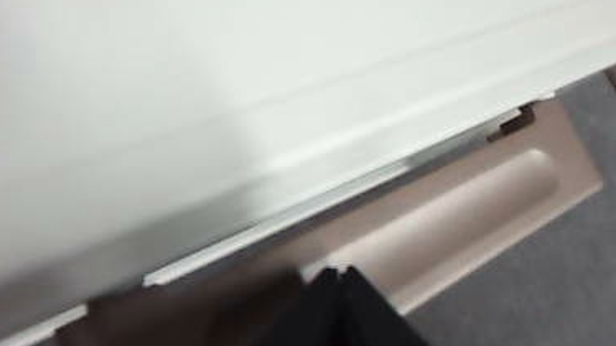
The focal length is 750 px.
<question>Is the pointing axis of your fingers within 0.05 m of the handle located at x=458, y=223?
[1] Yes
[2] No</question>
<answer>[1] Yes</answer>
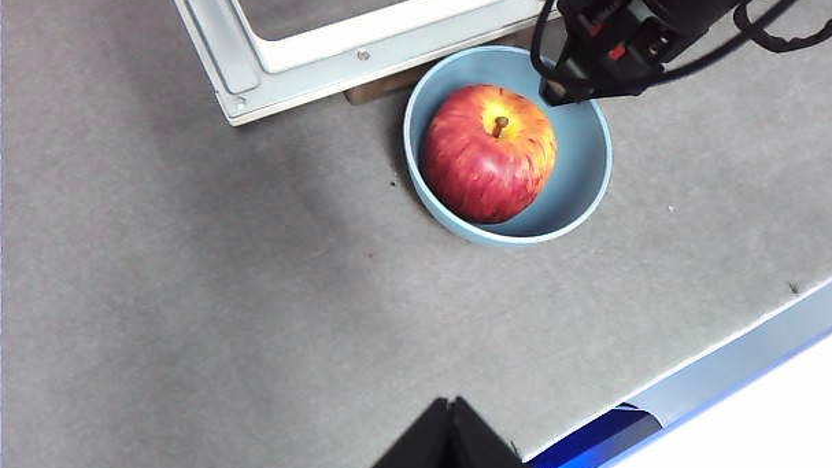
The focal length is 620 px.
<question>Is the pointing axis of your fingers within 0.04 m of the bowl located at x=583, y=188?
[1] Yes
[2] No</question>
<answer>[2] No</answer>
